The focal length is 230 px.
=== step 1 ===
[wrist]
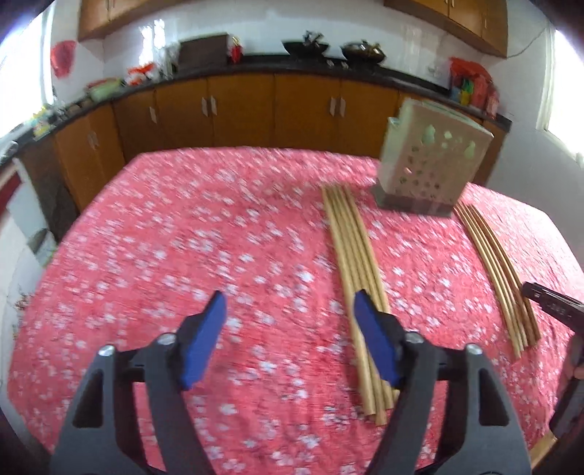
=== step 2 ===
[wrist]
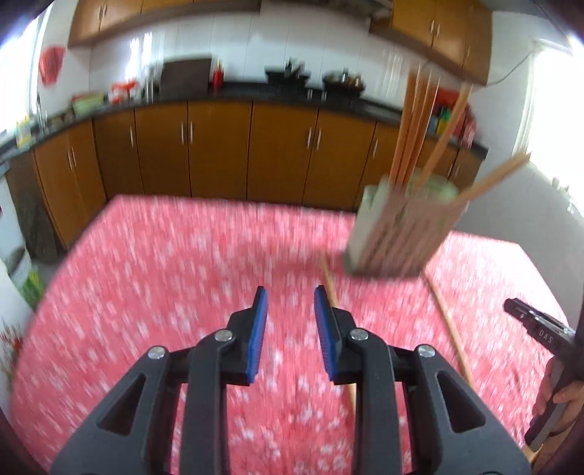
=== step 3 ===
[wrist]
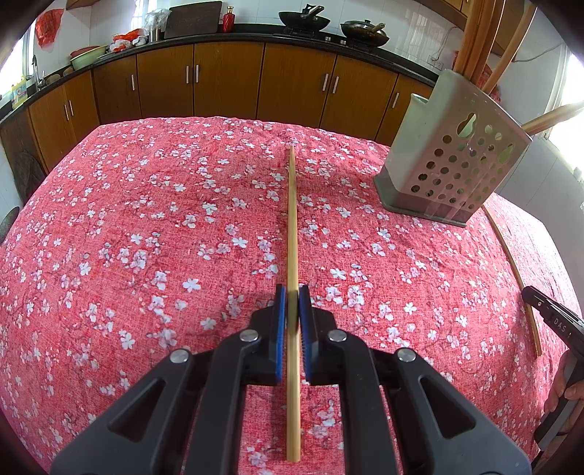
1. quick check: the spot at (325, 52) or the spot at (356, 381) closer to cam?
the spot at (356, 381)
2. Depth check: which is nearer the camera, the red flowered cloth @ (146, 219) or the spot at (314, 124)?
the red flowered cloth @ (146, 219)
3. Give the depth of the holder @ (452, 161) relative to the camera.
0.149 m
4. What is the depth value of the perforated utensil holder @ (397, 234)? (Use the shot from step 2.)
0.248 m
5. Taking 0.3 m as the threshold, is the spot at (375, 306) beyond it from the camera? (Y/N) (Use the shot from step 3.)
N
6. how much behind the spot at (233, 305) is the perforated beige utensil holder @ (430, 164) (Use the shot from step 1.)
0.049 m
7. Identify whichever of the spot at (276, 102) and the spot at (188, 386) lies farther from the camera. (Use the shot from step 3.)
the spot at (276, 102)
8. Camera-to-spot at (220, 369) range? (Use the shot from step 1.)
0.129 m
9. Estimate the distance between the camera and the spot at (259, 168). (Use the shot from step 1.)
0.319 m
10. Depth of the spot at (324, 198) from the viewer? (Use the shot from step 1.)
0.272 m
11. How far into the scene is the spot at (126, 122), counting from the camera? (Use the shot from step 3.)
0.244 m
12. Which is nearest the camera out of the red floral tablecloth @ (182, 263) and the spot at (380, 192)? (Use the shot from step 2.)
the spot at (380, 192)
